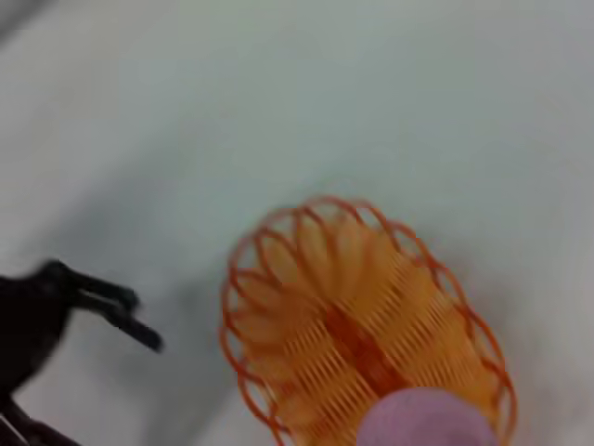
Do you have the basket in sight? Yes or no?
Answer: Yes
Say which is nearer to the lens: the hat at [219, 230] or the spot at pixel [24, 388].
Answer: Hat not visible
distance from camera to the spot at pixel [267, 427] in millimeters?
Answer: About 321 mm
Farther one, the spot at pixel [148, 123] or the spot at pixel [421, 31]?
Answer: The spot at pixel [148, 123]
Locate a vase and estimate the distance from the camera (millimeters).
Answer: Not in the image
